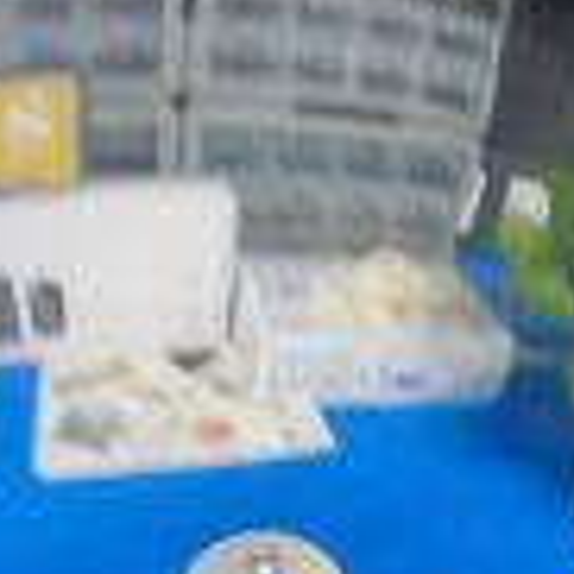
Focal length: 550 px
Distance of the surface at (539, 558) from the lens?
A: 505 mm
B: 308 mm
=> B
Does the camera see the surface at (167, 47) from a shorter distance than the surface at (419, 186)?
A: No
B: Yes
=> B
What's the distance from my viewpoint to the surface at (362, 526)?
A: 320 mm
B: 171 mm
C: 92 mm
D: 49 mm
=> A
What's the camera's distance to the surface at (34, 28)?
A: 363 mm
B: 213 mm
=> A
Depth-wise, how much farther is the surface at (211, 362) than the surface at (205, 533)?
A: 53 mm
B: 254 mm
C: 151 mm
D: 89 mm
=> C
